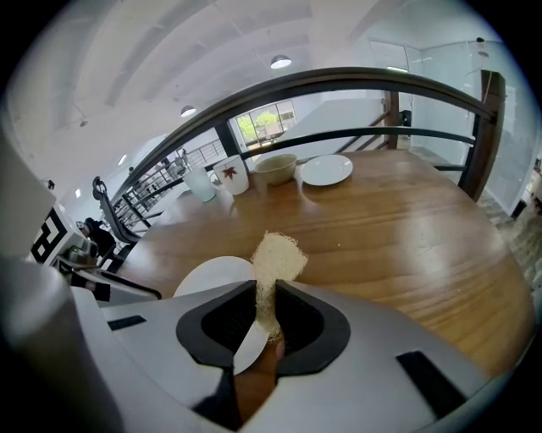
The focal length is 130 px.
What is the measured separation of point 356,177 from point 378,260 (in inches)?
7.99

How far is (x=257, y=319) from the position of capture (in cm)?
9.9

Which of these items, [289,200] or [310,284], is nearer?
[310,284]

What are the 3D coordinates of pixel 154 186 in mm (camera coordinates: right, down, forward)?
(-3342, -886, 2915)

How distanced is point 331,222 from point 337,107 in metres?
1.881

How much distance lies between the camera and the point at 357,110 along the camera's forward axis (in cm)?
117.8

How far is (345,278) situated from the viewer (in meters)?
0.121

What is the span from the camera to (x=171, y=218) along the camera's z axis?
1.275 ft

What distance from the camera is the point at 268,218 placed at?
0.772 feet

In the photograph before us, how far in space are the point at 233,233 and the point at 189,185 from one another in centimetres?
25.2

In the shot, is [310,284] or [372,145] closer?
[310,284]

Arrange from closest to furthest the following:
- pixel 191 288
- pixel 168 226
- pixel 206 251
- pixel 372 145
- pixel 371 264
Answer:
pixel 371 264 → pixel 191 288 → pixel 206 251 → pixel 168 226 → pixel 372 145

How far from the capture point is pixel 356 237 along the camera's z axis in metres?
0.153

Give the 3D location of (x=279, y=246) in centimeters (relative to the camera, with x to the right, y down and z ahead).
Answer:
(0.9, 2.9, 12.5)

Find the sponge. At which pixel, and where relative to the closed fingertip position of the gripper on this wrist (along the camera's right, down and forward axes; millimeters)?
(277, 256), offset (14, -16, 12)

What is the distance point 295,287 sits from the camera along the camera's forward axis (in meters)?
0.087

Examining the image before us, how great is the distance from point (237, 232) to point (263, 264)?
0.129 meters

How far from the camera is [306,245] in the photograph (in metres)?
0.170
